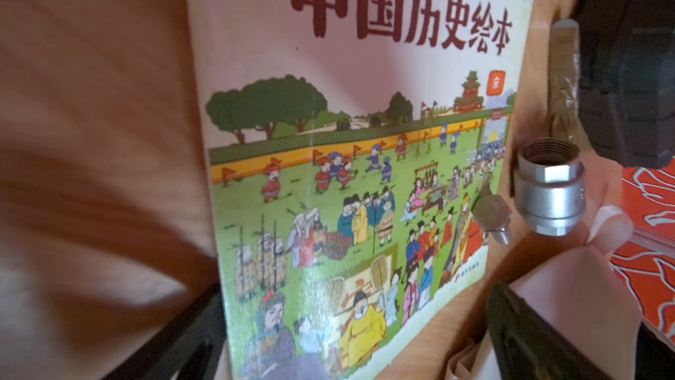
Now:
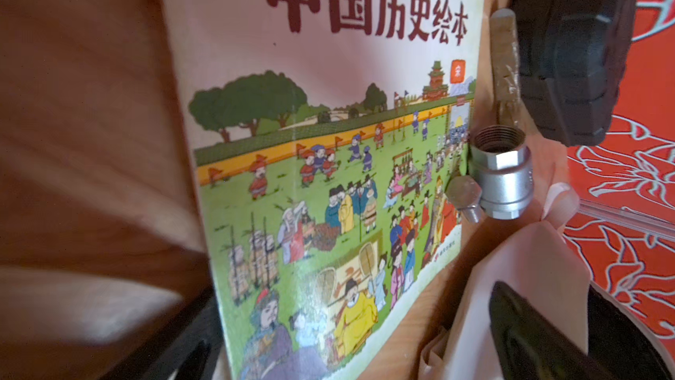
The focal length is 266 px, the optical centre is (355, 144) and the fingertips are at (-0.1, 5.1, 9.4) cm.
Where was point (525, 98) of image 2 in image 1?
[581, 113]
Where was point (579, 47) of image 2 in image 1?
[651, 62]
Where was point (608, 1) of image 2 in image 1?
out of view
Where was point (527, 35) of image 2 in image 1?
[590, 47]
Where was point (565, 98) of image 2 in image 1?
[628, 115]
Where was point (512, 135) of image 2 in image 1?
[565, 149]
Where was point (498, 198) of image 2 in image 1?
[544, 213]
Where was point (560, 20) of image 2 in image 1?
[631, 33]
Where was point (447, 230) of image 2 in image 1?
[471, 250]
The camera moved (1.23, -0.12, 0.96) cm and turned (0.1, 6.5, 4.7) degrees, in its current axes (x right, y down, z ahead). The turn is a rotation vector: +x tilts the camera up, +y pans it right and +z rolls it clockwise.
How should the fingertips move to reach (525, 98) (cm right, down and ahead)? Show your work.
Same point in image 1: (581, 113)
Lens distortion: small
Without the rotation = (581, 113) rotated by (-0.1, -6.5, -4.7) degrees = (531, 100)
Shift in x = 531 - 525 = 6 px, too small to triangulate
Estimated depth: about 27.1 cm
Right of the camera: about 17.2 cm
Down from the camera: about -4.4 cm
Offset = (right, down, depth) - fingertips = (17.2, -4.4, 27.1) - (-0.1, 5.1, 9.4) = (17.3, -9.5, 17.7) cm
Between the fingers? no
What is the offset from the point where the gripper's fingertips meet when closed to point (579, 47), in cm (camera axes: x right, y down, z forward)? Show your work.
Same point in image 1: (651, 62)
Lens distortion: small
Without the rotation = (651, 62) rotated by (-0.1, -6.5, -4.7) degrees = (584, 51)
Shift in x = 584 - 579 = 5 px, too small to triangulate
Estimated depth: about 18.1 cm
Right of the camera: about 15.2 cm
Down from the camera: about -6.2 cm
Offset = (right, down, depth) - fingertips = (15.2, -6.2, 18.1) - (-0.1, 5.1, 9.4) = (15.3, -11.3, 8.7) cm
Between the fingers? no
